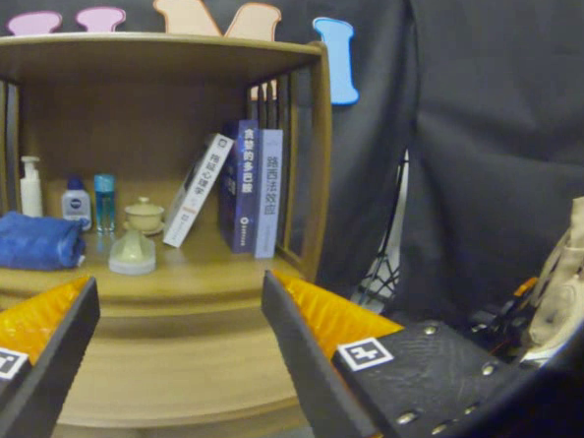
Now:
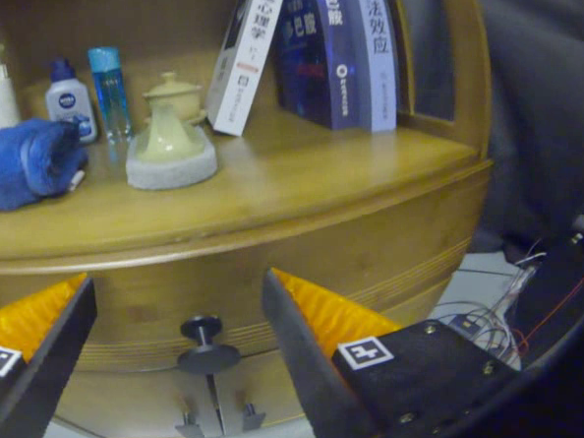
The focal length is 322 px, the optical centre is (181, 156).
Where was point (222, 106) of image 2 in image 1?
[170, 230]
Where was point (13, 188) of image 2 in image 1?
[50, 261]
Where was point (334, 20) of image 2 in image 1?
[246, 189]
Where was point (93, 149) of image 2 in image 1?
[88, 236]
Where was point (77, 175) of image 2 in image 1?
[81, 258]
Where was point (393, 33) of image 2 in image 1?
[281, 201]
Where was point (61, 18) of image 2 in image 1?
[80, 138]
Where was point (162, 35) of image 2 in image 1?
[146, 164]
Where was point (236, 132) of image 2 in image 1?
[176, 245]
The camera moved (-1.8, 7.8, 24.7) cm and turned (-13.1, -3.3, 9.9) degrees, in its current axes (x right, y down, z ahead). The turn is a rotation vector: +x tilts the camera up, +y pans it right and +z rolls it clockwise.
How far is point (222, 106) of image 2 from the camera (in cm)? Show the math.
Match in image 1: (170, 230)
Lens distortion: too large to triangulate
Depth by eye ≈ 34.2 cm
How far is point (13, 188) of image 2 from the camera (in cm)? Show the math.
Match in image 1: (50, 261)
Lens distortion: too large to triangulate
Depth by eye ≈ 21.1 cm
